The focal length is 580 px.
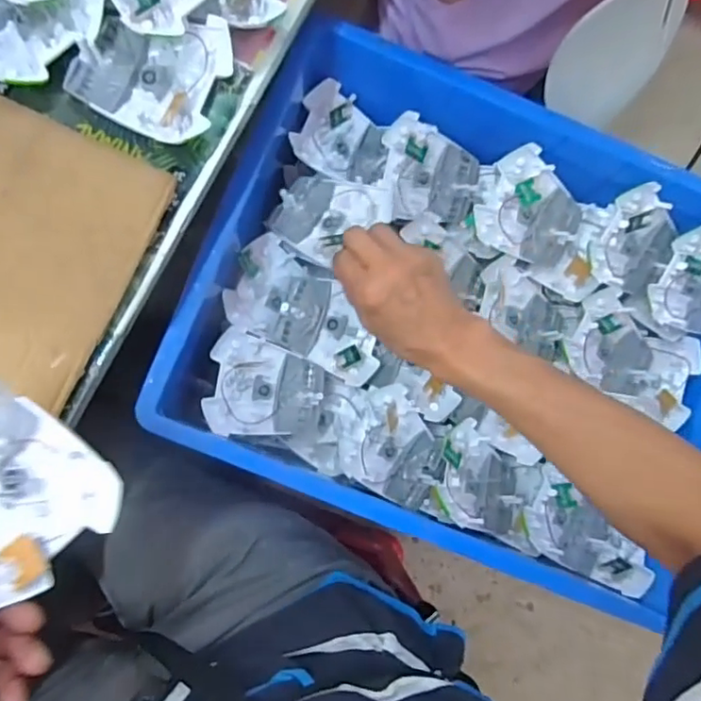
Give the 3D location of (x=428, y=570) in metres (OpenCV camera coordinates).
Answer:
(0.151, 0.440, 1.150)

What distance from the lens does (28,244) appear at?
396mm

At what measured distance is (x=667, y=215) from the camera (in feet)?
2.033

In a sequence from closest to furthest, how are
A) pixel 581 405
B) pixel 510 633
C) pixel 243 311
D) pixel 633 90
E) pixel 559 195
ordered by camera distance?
pixel 581 405, pixel 243 311, pixel 559 195, pixel 633 90, pixel 510 633

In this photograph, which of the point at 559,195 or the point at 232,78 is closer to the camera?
the point at 232,78

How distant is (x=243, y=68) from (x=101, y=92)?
10.8 centimetres

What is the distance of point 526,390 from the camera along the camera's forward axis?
1.466 ft

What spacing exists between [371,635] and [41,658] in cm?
26.0

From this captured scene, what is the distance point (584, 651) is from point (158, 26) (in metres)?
1.192

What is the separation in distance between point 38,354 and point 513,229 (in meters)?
0.461

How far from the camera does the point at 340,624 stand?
0.463m

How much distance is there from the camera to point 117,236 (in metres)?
0.402

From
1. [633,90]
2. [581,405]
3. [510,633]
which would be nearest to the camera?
[581,405]

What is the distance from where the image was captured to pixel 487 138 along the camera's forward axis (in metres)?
0.595

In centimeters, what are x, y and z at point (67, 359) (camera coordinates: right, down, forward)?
(-19.7, 0.7, 38.7)

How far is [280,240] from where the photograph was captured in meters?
0.579

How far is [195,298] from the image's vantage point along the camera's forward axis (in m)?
0.486

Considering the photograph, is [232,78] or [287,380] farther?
[287,380]

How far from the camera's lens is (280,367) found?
0.562 meters

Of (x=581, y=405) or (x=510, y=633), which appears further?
(x=510, y=633)

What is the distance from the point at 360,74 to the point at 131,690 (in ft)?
1.960

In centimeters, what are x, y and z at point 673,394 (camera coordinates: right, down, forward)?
(33.6, 4.9, 63.8)

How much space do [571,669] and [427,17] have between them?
1.108 m
